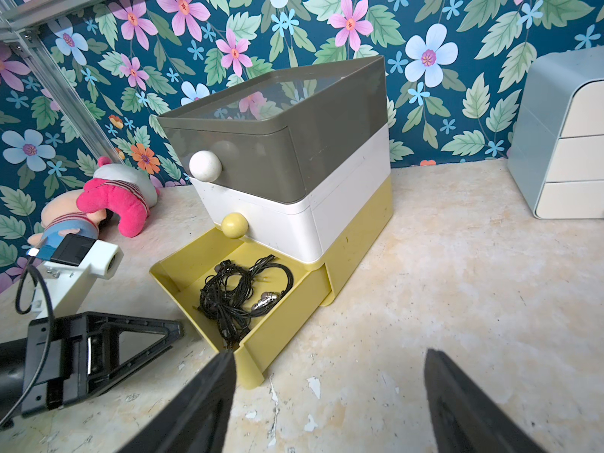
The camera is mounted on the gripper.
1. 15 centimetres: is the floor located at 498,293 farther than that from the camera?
Yes
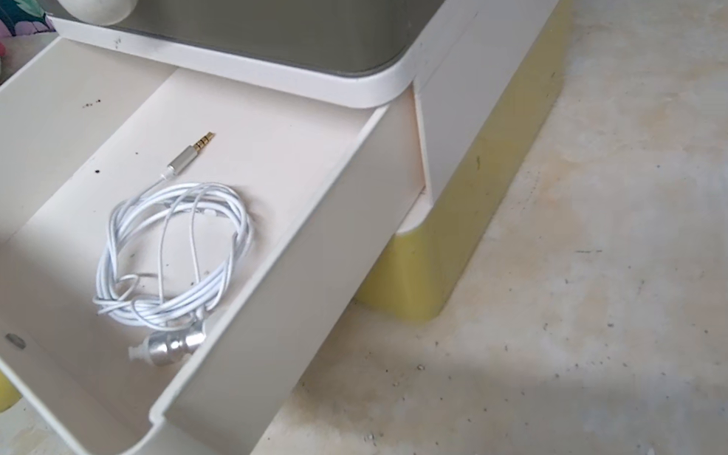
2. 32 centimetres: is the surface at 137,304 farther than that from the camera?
No
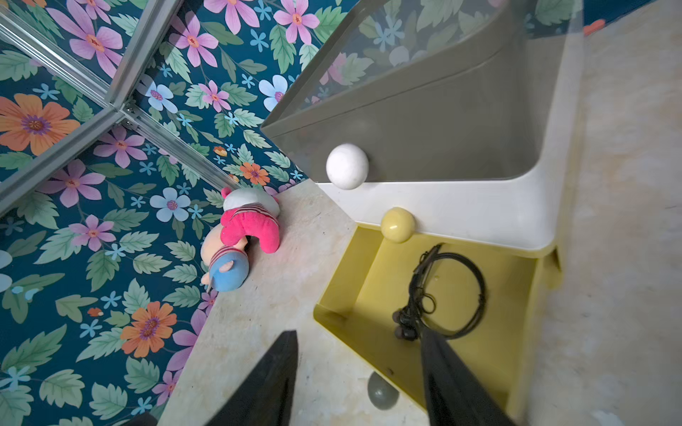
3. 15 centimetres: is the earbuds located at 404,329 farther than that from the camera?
Yes
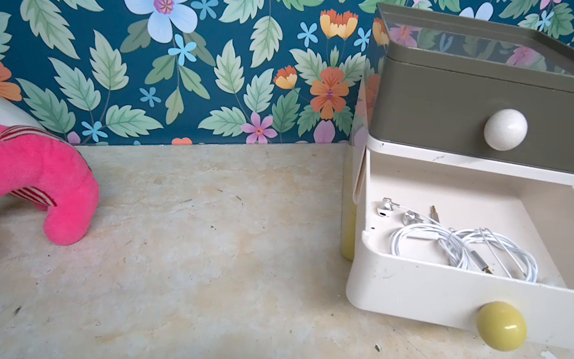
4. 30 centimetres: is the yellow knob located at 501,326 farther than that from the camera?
No
